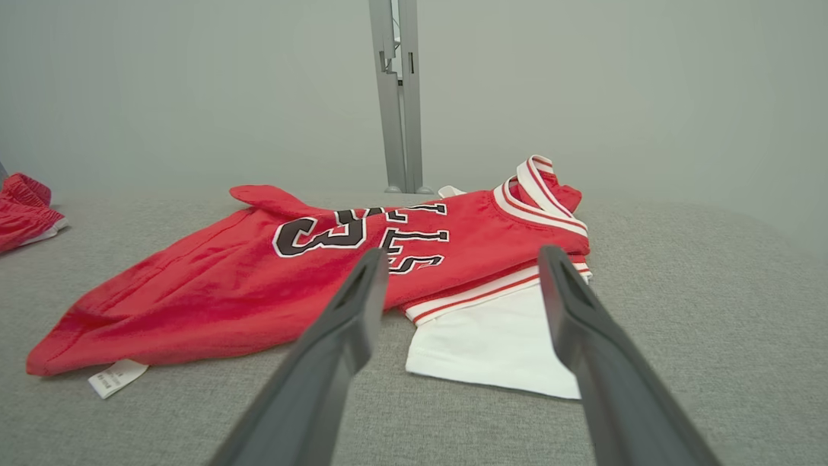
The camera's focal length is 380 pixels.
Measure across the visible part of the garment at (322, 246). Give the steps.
Actual size ≈ 44.1 cm
Edge pixels: (55, 326), (556, 177)
Apparent size = √((556 − 55)² + (326 − 177)²) = 523 px
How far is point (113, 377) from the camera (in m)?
0.239
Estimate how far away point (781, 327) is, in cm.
28.9
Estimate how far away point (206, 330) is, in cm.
25.0
